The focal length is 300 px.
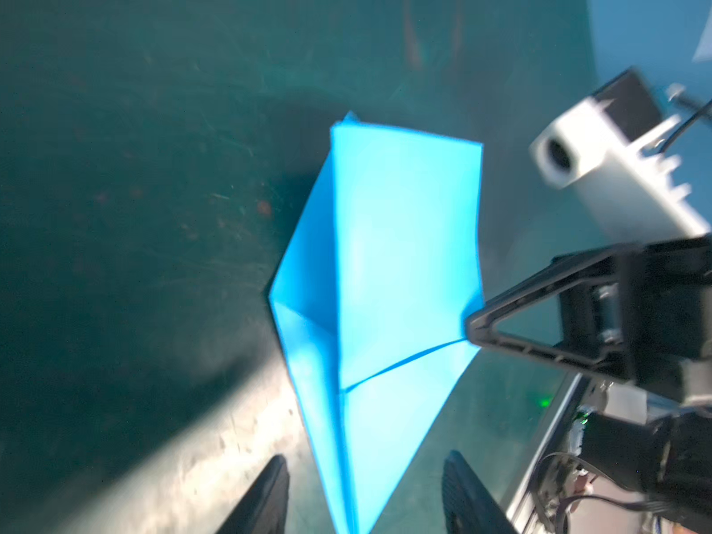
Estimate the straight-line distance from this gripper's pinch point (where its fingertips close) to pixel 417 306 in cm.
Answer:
6.7

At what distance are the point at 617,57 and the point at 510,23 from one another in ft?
0.715

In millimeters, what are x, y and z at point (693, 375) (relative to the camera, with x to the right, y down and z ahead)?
(144, 43, 119)

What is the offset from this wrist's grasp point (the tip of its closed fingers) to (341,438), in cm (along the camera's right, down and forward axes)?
(-1.0, 2.4, 5.1)

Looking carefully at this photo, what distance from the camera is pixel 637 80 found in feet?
0.464

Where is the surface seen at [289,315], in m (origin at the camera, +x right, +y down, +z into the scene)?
(-0.029, 0.020, 0.133)

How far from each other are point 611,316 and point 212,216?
0.624 ft

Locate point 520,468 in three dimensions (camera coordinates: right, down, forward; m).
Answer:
(0.153, 0.175, 0.265)

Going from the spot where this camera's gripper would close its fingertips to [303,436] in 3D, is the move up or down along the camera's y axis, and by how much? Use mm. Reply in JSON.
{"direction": "down", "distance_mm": 22}

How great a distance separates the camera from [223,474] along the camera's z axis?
0.123m

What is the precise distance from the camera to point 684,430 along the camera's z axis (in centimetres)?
24.8

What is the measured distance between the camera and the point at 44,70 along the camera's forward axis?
0.095 meters

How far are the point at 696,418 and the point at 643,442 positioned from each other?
1.83 inches

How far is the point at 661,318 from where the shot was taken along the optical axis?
13.4 cm

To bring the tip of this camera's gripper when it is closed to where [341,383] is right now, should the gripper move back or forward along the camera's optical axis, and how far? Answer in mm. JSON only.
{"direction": "forward", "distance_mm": 41}

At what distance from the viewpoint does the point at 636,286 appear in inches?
5.51

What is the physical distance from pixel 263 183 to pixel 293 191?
0.044 feet

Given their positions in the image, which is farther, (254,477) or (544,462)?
(544,462)

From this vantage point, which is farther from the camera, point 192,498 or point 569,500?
point 569,500

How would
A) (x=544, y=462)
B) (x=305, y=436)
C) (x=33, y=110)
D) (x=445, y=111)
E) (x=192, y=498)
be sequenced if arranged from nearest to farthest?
1. (x=33, y=110)
2. (x=192, y=498)
3. (x=305, y=436)
4. (x=445, y=111)
5. (x=544, y=462)

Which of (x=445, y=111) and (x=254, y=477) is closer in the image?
(x=254, y=477)

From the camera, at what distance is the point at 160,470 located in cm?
11.1

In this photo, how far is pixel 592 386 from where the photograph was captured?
0.324 metres

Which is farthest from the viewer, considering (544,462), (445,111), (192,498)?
(544,462)

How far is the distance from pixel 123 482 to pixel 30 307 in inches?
2.44

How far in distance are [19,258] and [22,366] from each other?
0.030 meters

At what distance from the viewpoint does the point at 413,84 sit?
0.588 feet
